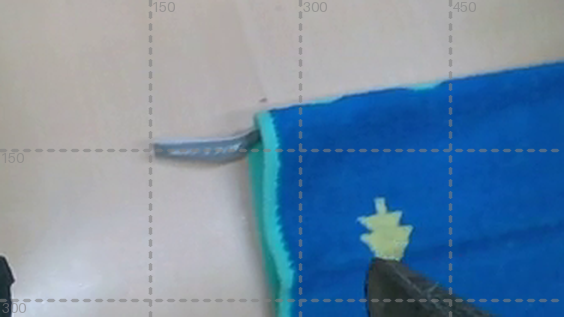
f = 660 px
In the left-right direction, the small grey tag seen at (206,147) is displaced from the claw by 0.3 centimeters right.
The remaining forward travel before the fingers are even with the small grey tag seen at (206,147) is 15.0 centimeters.
